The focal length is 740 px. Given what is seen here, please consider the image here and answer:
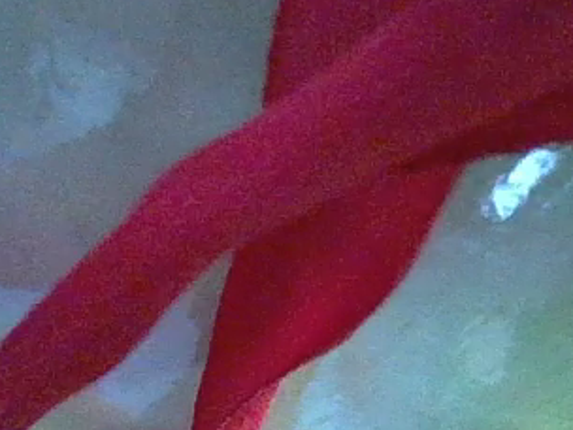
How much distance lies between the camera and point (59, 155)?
0.206ft

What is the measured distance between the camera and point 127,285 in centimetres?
7.0

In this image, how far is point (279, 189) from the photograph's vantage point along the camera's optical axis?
0.191 ft

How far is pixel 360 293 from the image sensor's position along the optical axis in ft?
0.211

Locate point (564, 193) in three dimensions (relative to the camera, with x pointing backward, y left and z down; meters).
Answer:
(-0.053, -0.021, -0.002)

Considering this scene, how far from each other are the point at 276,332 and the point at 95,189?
21 mm

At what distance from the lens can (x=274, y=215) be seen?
6.1 centimetres

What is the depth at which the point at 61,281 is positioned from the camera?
0.075 metres

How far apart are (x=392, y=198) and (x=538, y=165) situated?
0.011 metres

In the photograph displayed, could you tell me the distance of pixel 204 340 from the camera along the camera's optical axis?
0.077 m

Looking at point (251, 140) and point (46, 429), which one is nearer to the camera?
point (251, 140)

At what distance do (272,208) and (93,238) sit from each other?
0.019m

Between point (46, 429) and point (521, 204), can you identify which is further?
point (46, 429)

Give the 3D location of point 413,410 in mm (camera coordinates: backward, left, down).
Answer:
(-77, -14, 21)

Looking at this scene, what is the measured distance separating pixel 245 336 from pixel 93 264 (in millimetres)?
16

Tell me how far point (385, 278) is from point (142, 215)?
2.2 centimetres

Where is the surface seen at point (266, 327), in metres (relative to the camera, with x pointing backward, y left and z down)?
(-0.070, 0.002, 0.011)

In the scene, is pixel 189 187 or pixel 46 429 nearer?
pixel 189 187

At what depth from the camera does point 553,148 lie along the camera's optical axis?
5.1 cm

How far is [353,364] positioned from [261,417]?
0.052ft

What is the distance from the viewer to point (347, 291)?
0.211ft
